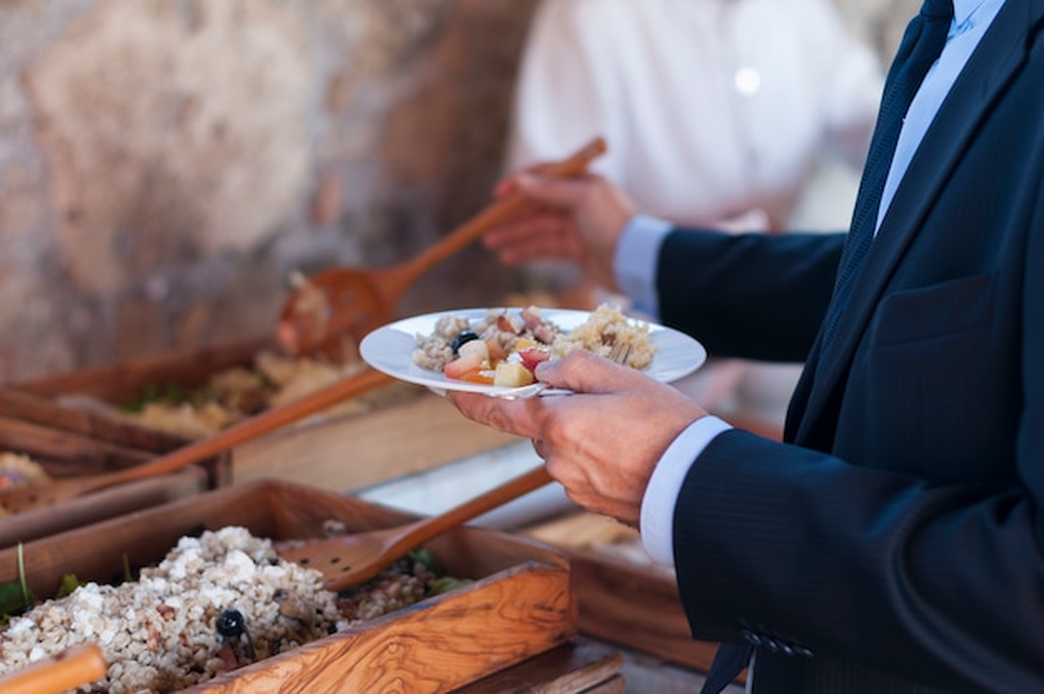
The depth of the wooden spoon near (386,287) is 5.4 feet.
Depth comparison of the spot at pixel (14,219) and the spot at pixel (989,371): the farther is the spot at pixel (14,219).
The estimated depth of the white plate from the camera is 3.7 feet.
Between the spot at pixel (632,411) and the spot at pixel (302,104), the object deeper in the scene is the spot at pixel (302,104).
In the real scene, the spot at pixel (989,371) and the white plate near (406,332) are separated by 1.1 feet, point to point.
